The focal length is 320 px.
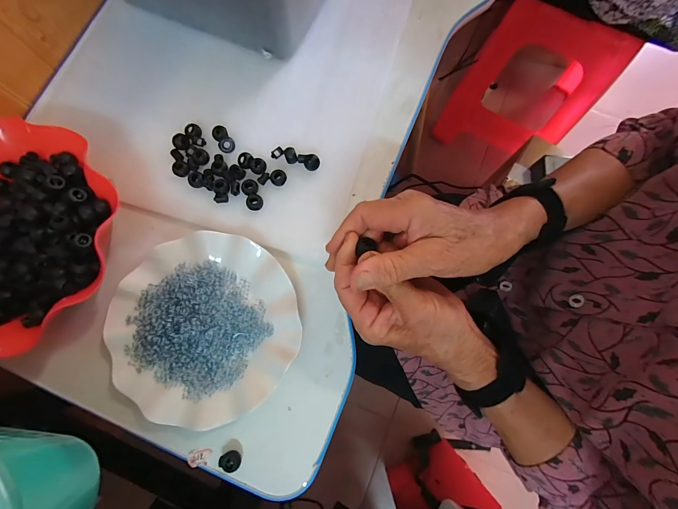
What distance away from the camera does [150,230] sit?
358mm

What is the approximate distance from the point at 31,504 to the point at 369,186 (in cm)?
35.1

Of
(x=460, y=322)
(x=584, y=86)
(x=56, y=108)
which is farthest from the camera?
(x=584, y=86)

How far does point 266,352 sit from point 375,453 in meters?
0.779

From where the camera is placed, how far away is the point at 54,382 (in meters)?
0.322

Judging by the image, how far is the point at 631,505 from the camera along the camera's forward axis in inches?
9.50

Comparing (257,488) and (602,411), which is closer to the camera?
(602,411)

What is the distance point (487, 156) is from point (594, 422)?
888mm

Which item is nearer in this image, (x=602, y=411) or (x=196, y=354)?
(x=602, y=411)

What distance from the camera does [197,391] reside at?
30.7 cm

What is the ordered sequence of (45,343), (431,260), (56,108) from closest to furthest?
(431,260) < (45,343) < (56,108)

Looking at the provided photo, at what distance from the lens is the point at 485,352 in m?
0.260

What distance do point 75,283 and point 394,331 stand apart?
29.6 cm

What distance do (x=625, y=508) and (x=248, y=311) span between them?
0.353 meters

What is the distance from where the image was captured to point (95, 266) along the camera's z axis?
11.95 inches

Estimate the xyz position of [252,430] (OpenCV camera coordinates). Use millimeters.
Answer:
(-85, 174, 312)

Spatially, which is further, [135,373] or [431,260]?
[135,373]

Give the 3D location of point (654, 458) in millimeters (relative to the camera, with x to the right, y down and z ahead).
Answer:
(208, 134, 209)

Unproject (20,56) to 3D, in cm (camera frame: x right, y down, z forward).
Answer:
(-36.7, -22.8, 36.5)

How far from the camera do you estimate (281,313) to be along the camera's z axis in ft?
1.039

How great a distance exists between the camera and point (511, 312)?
35.4 centimetres

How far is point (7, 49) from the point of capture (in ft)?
1.153

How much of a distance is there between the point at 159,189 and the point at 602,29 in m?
0.829
